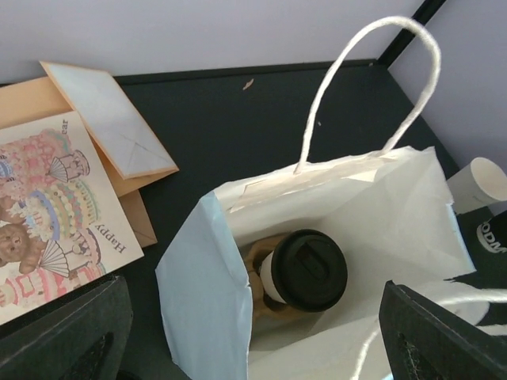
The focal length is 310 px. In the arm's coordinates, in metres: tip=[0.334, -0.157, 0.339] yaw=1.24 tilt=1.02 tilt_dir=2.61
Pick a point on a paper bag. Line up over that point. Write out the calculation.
Paper bag: at (396, 206)
Where the gripper would land: (177, 351)
Gap right in the picture ≈ 0.181 m
Gap up in the picture ≈ 0.126 m
Picture right, in the arm's axes = (cos(yaw), sin(yaw)) = (cos(1.24), sin(1.24)) = (0.325, 0.946)
Picture up, in the arm's axes = (-sin(yaw), cos(yaw)) = (-0.946, 0.325)
Move = gap right × picture right + gap up × picture up = 0.181 × (0.325, 0.946) + 0.126 × (-0.946, 0.325) = (-0.060, 0.212) m
New position = tip + move = (0.334, -0.157) + (-0.060, 0.212) = (0.274, 0.055) m
Length of the move = √((-0.060)² + 0.212²) = 0.220 m
Lined up to begin with (within 0.02 m)? 0.220 ≥ 0.02, so no
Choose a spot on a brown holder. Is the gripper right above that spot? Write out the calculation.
Brown holder: at (255, 267)
Where the gripper would land: (177, 351)
Gap right in the picture ≈ 0.092 m
Gap up in the picture ≈ 0.105 m
Picture right, in the arm's axes = (cos(yaw), sin(yaw)) = (cos(1.24), sin(1.24)) = (0.325, 0.946)
Picture up, in the arm's axes = (-sin(yaw), cos(yaw)) = (-0.946, 0.325)
Move = gap right × picture right + gap up × picture up = 0.092 × (0.325, 0.946) + 0.105 × (-0.946, 0.325) = (-0.069, 0.121) m
New position = tip + move = (0.334, -0.157) + (-0.069, 0.121) = (0.265, -0.036) m
Length of the move = √((-0.069)² + 0.121²) = 0.139 m
Lined up (within 0.02 m)? 0.139 ≥ 0.02, so no
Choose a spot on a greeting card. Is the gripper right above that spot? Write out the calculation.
Greeting card: at (47, 206)
Where the gripper would land: (177, 351)
Gap right in the picture ≈ -0.164 m
Gap up in the picture ≈ 0.147 m
Picture right, in the arm's axes = (cos(yaw), sin(yaw)) = (cos(1.24), sin(1.24)) = (0.325, 0.946)
Picture up, in the arm's axes = (-sin(yaw), cos(yaw)) = (-0.946, 0.325)
Move = gap right × picture right + gap up × picture up = -0.164 × (0.325, 0.946) + 0.147 × (-0.946, 0.325) = (-0.192, -0.107) m
New position = tip + move = (0.334, -0.157) + (-0.192, -0.107) = (0.142, -0.264) m
Length of the move = √((-0.192)² + (-0.107)²) = 0.220 m
Lined up (within 0.02 m)? 0.220 ≥ 0.02, so no
